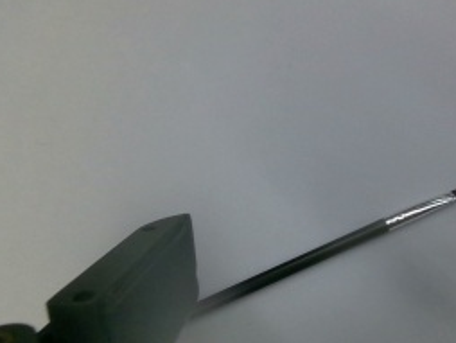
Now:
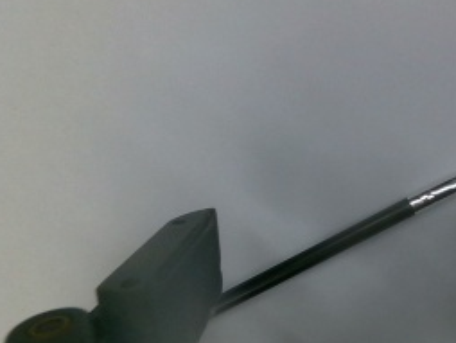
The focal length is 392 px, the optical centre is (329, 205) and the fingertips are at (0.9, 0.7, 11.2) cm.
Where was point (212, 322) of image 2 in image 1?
[189, 327]
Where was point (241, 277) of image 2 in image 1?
[223, 284]
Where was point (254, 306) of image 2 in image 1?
[235, 309]
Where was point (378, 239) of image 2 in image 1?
[358, 250]
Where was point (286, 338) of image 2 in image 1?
[270, 339]
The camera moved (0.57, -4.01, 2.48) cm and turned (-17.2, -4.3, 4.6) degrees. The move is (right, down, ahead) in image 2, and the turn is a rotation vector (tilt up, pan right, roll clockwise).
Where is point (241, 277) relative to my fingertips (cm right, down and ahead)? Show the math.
Match in image 1: (223, 284)
Lens distortion: small
Without the rotation = (223, 284) rotated by (17.2, 4.3, -4.6) degrees = (257, 172)
Parallax in y = 172 - 277 = -105 px
Pixels from centre = 172 - 205 = -33 px
Depth = (focal length × move down - pixels from centre × move ahead) / parallax = (392 × (-4.01) - (-33) × 2.48) / (-105) = (-1571.92 - (-81.84)) / (-105) = -1490.08 / (-105) = 14.2 cm
Right of the camera = (x - centre x) × depth / focal length = (241 - 329) × 14.2 / 392 = -3.2 cm
Down from the camera = (y - centre y) × depth / focal length = (277 - 205) × 14.2 / 392 = 2.6 cm
From the fingertips = (right, down, depth) - fingertips = (-3.2, 2.6, 14.2) - (0.9, 0.7, 11.2) = (-4.1, 1.9, 3.0) cm
Would the fingertips close on that exact spot? no
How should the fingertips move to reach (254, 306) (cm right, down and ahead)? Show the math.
Match in image 1: (235, 309)
Lens distortion: small
Without the rotation = (235, 309) rotated by (17.2, 4.3, -4.6) degrees = (272, 194)
Parallax in y = 194 - 306 = -112 px
Pixels from centre = 194 - 205 = -11 px
Depth = (focal length × move down - pixels from centre × move ahead) / parallax = (392 × (-4.01) - (-11) × 2.48) / (-112) = (-1571.92 - (-27.28)) / (-112) = -1544.64 / (-112) = 13.8 cm
Right of the camera = (x - centre x) × depth / focal length = (254 - 329) × 13.8 / 392 = -2.6 cm
Down from the camera = (y - centre y) × depth / focal length = (306 - 205) × 13.8 / 392 = 3.6 cm
From the fingertips = (right, down, depth) - fingertips = (-2.6, 3.6, 13.8) - (0.9, 0.7, 11.2) = (-3.5, 2.9, 2.6) cm
Would the fingertips close on that exact spot? no
